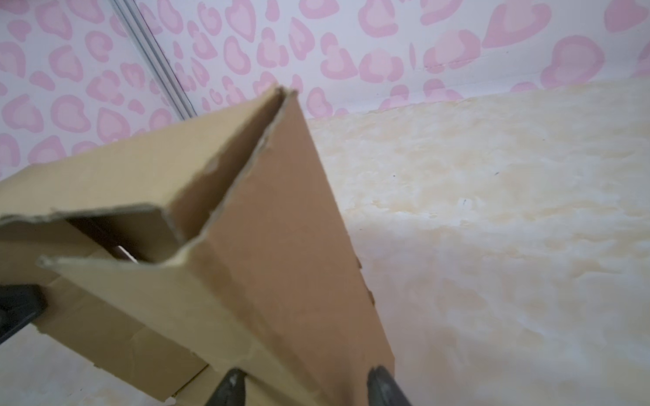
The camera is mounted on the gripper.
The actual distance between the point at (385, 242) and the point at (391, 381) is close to 0.202 metres.
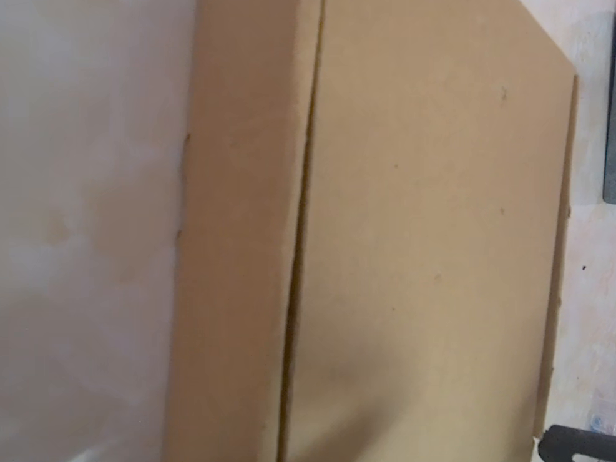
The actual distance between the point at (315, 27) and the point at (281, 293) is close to 0.050 metres.
